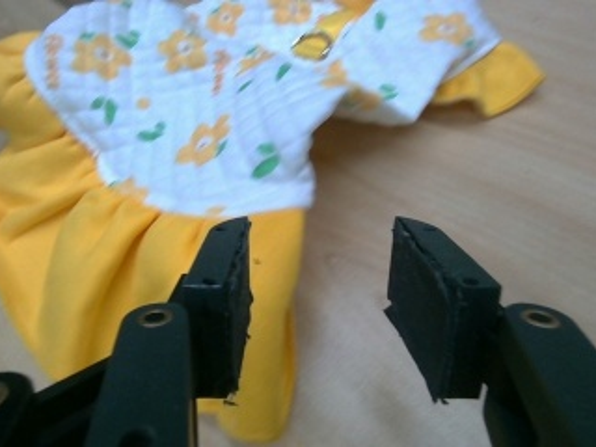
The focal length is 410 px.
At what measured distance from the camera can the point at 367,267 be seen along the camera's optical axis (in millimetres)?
167

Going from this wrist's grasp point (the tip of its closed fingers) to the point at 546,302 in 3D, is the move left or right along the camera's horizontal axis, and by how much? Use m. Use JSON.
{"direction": "right", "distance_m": 0.085}

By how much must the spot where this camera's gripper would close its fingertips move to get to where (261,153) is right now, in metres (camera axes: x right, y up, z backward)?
(-0.019, 0.033, -0.040)

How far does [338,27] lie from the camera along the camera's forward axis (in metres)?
0.247

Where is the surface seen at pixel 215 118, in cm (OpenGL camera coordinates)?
(-3.8, 4.8, -18.3)

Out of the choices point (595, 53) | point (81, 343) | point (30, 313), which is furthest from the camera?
point (595, 53)

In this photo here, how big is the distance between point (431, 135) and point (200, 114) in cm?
11.5

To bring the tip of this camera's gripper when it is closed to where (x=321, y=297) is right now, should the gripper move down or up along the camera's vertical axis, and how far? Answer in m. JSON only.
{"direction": "down", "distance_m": 0.023}

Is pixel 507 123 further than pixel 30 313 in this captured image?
Yes

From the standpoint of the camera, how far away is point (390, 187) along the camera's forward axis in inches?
7.51

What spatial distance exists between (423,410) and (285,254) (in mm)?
70

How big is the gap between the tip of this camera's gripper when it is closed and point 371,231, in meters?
0.069

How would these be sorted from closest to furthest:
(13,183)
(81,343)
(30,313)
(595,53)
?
(81,343) → (30,313) → (13,183) → (595,53)

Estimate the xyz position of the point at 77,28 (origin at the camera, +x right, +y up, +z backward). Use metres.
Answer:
(-0.119, 0.105, -0.212)

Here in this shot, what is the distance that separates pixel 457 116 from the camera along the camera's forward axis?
0.213 metres

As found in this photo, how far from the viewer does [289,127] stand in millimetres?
152

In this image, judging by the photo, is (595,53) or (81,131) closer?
(81,131)

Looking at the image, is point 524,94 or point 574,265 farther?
point 524,94

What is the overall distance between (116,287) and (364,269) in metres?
0.097

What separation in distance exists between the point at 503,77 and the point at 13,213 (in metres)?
0.256

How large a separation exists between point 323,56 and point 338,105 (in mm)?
86

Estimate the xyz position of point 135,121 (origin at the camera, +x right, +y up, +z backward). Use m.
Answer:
(-0.081, 0.051, -0.199)

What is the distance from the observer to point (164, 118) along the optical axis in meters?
0.198

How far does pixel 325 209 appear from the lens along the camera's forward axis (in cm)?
18.8

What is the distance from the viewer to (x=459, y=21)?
0.216m

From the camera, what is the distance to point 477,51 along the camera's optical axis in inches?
8.45

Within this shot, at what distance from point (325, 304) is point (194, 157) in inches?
3.23
